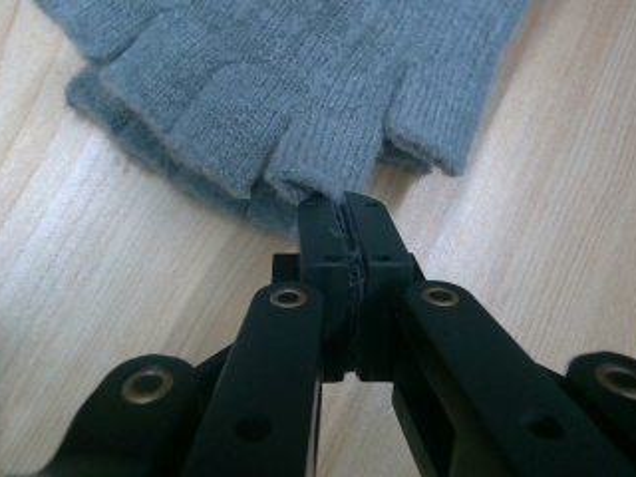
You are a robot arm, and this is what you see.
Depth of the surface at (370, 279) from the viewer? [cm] 8.2 centimeters
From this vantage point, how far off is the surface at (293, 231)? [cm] 13.1 centimeters
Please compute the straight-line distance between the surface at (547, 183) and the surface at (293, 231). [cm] 9.6 centimeters
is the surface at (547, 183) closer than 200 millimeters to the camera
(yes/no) yes
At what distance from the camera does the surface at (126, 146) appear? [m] 0.133 meters
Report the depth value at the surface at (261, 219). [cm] 13.2 centimeters
